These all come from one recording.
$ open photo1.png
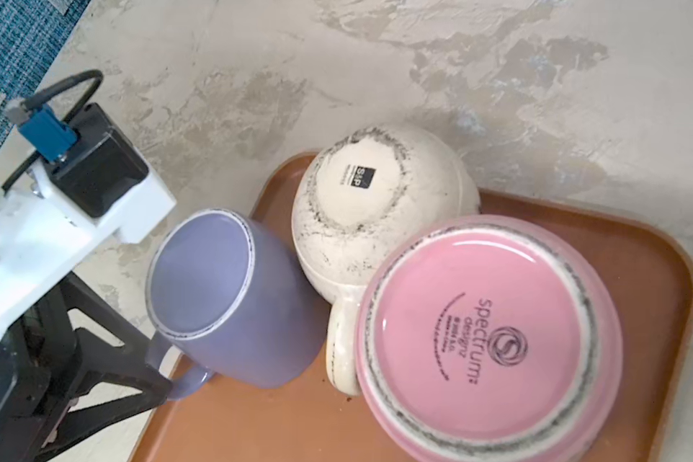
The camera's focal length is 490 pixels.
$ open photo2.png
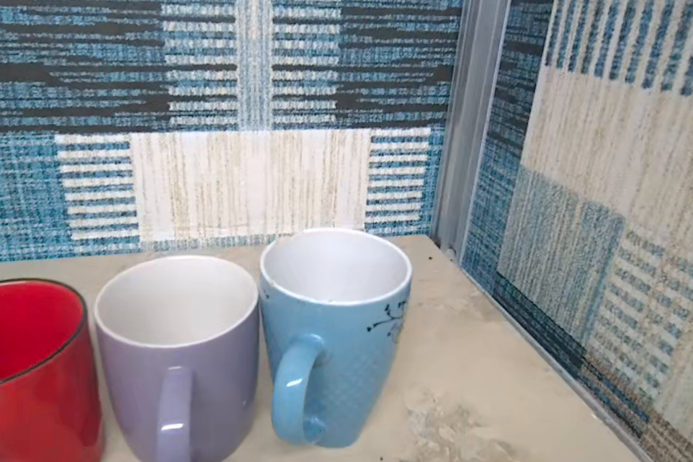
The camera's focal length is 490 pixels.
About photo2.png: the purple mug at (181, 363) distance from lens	224 mm
